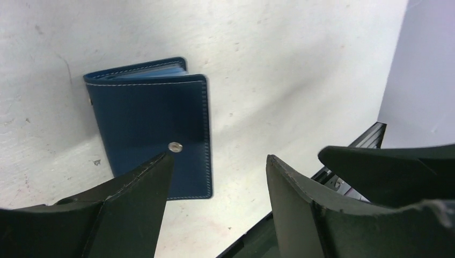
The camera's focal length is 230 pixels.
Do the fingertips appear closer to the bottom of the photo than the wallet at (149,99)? yes
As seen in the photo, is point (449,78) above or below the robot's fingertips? above
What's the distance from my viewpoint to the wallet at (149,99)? 145 mm
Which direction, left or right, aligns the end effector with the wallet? left
